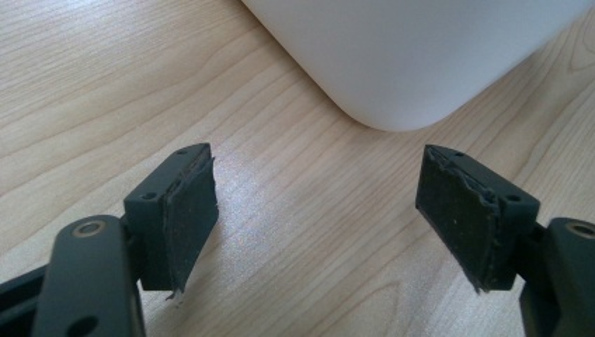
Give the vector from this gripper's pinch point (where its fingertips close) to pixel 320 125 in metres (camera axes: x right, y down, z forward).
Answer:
(0.006, -0.015, 0.032)

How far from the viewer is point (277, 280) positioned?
11.1 centimetres

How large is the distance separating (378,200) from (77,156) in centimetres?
12.0

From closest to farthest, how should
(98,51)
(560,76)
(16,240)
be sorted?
(16,240)
(98,51)
(560,76)

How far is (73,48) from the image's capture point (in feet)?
0.43

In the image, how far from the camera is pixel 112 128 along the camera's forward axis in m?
0.12

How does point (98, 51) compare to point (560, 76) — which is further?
point (560, 76)

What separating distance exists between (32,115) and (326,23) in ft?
0.39

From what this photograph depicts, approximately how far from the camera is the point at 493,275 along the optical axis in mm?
76

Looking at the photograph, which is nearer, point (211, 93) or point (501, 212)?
point (501, 212)

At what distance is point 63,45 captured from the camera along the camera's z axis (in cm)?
13.2

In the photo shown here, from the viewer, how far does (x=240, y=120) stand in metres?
0.13

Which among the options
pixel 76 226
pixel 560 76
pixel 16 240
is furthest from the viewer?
pixel 560 76

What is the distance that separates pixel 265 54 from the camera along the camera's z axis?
15.0cm

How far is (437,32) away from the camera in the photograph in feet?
0.31

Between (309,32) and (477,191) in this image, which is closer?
(477,191)

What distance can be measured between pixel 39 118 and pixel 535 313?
168 mm

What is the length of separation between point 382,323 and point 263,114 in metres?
0.10

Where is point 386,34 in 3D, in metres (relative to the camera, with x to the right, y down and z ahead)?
(0.029, -0.044, 0.100)

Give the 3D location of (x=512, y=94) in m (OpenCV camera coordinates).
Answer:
(0.121, -0.042, 0.170)

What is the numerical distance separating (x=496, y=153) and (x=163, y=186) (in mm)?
154

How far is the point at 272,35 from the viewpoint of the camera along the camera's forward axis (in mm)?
154

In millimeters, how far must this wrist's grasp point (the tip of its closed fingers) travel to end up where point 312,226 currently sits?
31

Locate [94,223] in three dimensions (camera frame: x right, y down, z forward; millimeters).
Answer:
(-45, 12, 68)

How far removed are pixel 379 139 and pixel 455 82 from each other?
0.137 ft

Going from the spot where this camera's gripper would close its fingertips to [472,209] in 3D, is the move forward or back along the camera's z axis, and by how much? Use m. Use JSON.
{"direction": "back", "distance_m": 0.028}

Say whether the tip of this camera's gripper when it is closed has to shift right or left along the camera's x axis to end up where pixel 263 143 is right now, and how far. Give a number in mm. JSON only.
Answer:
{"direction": "left", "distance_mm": 20}
